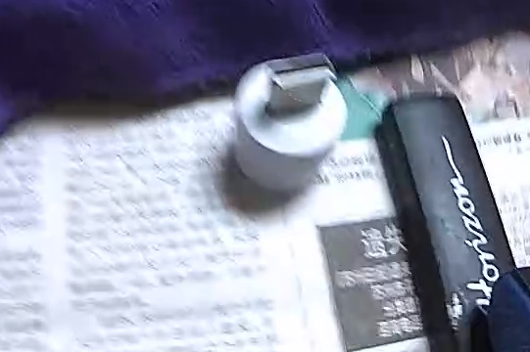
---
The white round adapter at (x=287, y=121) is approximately 2.3 cm in width.
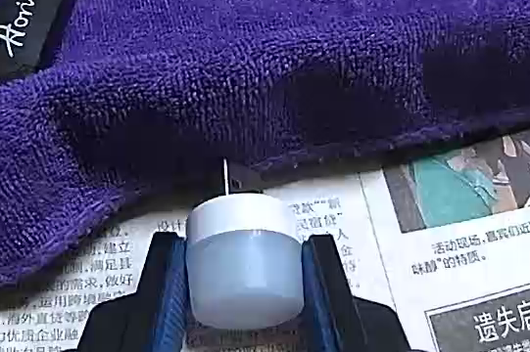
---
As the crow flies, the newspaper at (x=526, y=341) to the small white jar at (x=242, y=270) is 6.9 cm.
